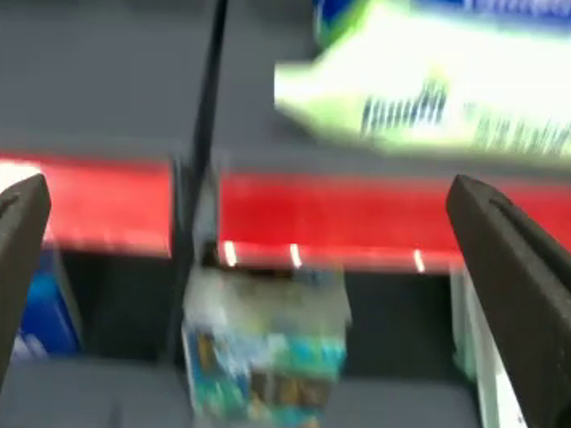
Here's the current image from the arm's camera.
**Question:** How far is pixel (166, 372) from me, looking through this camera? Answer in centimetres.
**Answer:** 60.3 centimetres

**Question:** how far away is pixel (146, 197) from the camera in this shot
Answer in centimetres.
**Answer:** 24.2 centimetres

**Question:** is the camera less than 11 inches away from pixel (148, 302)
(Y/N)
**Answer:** N

